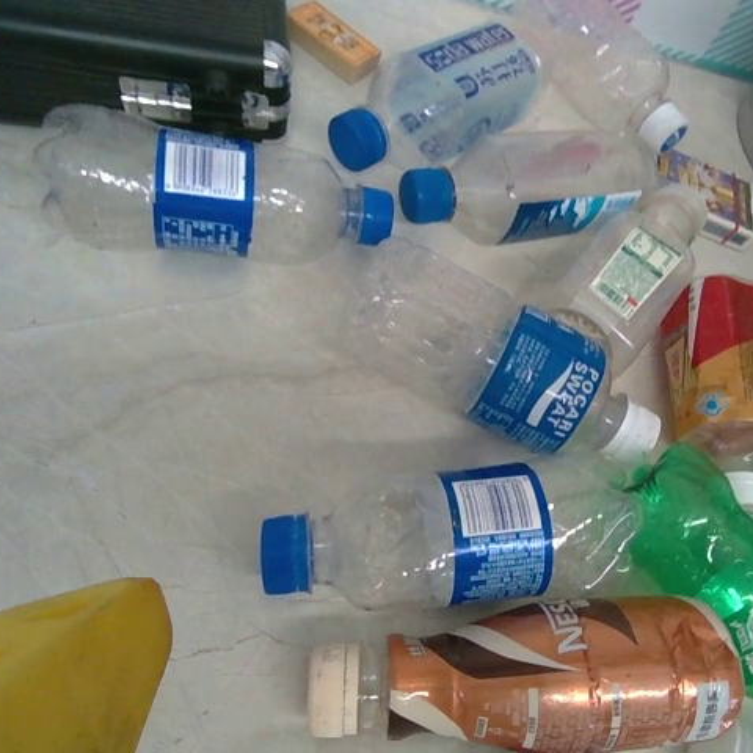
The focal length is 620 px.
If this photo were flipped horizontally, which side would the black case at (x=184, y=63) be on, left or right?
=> right
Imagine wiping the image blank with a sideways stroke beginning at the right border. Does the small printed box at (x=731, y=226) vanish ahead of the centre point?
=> yes
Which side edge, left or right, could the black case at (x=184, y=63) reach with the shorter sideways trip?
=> left
